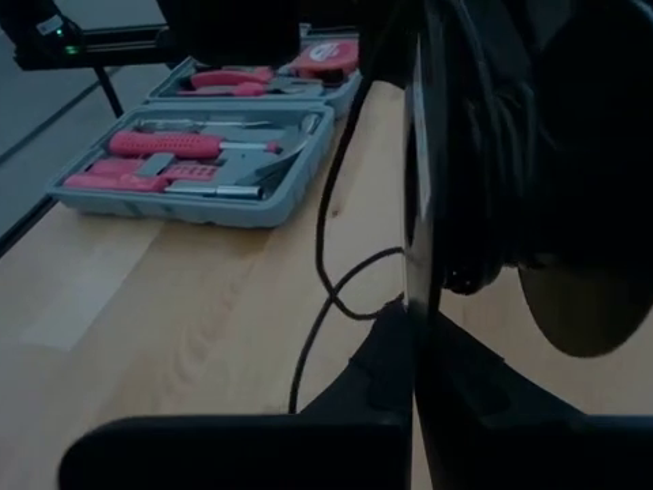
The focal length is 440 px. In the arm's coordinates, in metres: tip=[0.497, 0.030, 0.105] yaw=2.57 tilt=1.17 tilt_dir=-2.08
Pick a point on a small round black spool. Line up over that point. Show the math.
Small round black spool: pixel (618, 266)
Going straight down, the gripper lands at: (428, 472)
Offset right in the image ≈ 0.037 m
Offset up in the image ≈ -0.013 m (measured parallel to the ground, though from here the point appears above the landing spot)
Image right, in the arm's axes = (cos(yaw), sin(yaw)) = (cos(2.57), sin(2.57)) = (-0.841, 0.541)
Image up, in the arm's axes = (-sin(yaw), cos(yaw)) = (-0.541, -0.841)
Move = offset right × image right + offset up × image up = 0.037 × (-0.841, 0.541) + (-0.013) × (-0.541, -0.841) = (-0.024, 0.031) m
Goal = tip + move = (0.497, 0.030) + (-0.024, 0.031) = (0.473, 0.061) m
Distance to move = √((-0.024)² + 0.031²) = 0.039 m
Lined up already (within 0.02 m)? 0.039 ≥ 0.02, so no
